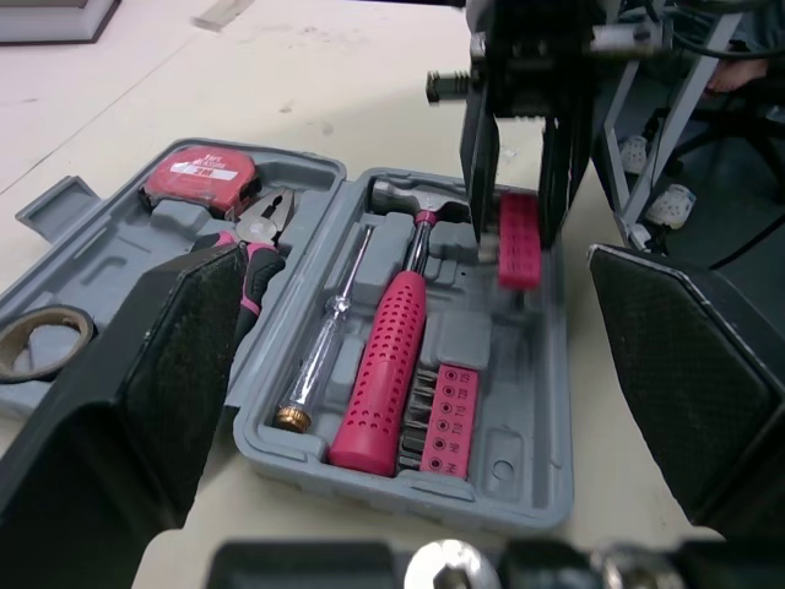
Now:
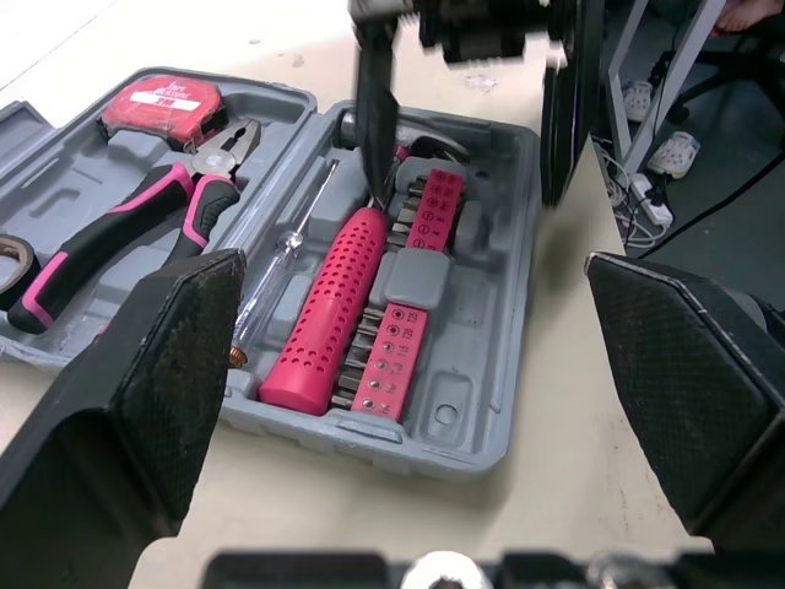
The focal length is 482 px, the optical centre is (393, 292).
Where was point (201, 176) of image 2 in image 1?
[248, 244]
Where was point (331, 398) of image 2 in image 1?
[398, 458]
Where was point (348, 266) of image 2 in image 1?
[399, 329]
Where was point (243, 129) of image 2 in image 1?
[280, 197]
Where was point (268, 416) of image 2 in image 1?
[342, 479]
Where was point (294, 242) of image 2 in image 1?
[342, 306]
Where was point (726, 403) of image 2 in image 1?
on the gripper
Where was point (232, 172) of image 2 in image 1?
[275, 239]
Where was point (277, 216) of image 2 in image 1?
[324, 282]
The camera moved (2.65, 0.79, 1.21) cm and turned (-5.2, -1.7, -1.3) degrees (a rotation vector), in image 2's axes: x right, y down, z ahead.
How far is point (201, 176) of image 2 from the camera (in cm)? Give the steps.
In image 1: (248, 244)
Lens distortion: small
Corrected for the turn = (248, 244) rotated by (5.2, 1.7, 1.3) degrees = (263, 197)
Parallax in x = 263 - 201 = 62 px
Pixels from centre = 263 - 393 = -130 px
Depth = (focal length * move right - pixels from centre * move ahead) / parallax = (482 * 2.65 - (-130) * 1.21) / 62 = (1277.3 - (-157.3)) / 62 = 1434.6 / 62 = 23.1 cm
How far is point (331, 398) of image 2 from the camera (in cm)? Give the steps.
In image 1: (398, 458)
Lens distortion: small
Corrected for the turn = (398, 458) rotated by (5.2, 1.7, 1.3) degrees = (409, 411)
Parallax in x = 409 - 331 = 78 px
Pixels from centre = 409 - 393 = 16 px
Depth = (focal length * move right - pixels from centre * move ahead) / parallax = (482 * 2.65 - 16 * 1.21) / 78 = (1277.3 - 19.36) / 78 = 1257.94 / 78 = 16.1 cm
